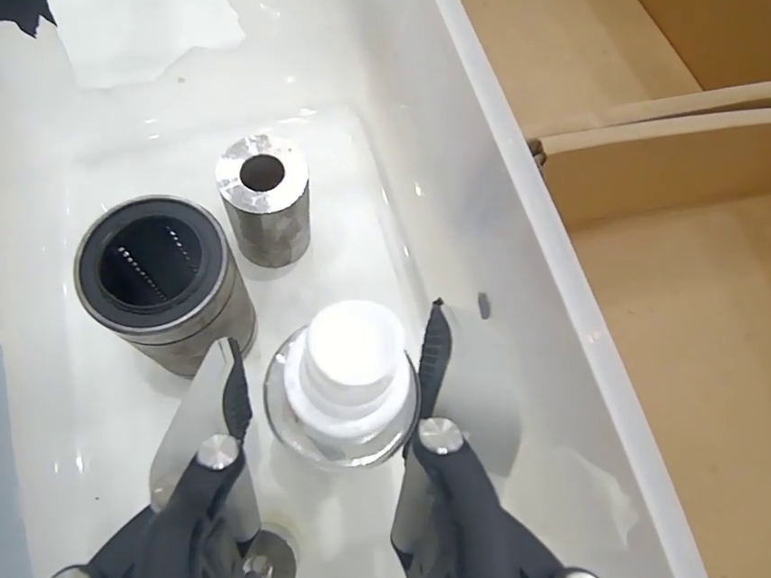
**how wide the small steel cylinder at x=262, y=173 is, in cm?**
3.4 cm.

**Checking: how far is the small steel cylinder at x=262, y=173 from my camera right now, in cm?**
18.2 cm.

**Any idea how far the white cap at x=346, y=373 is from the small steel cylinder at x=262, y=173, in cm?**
12.4 cm.

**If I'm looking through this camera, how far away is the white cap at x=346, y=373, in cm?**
9.0 cm.

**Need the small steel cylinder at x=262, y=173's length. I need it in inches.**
2.3 in.

